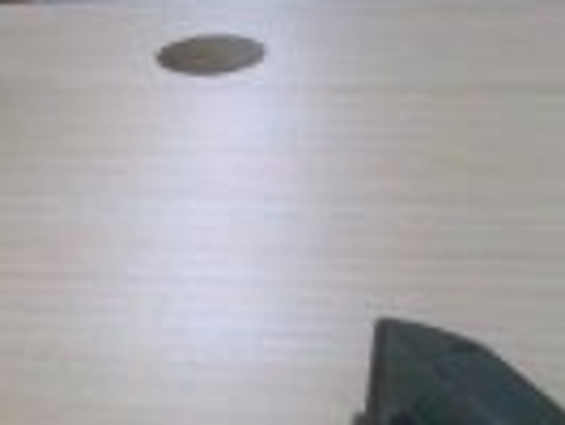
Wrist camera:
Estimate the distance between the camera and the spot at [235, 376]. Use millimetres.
246
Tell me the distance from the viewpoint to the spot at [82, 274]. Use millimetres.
286
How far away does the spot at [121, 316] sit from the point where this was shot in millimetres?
268
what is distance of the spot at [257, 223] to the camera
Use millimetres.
315
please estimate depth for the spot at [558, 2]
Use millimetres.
494
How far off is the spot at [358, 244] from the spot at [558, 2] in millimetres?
242
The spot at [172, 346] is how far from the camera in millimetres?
257
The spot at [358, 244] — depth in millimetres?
304
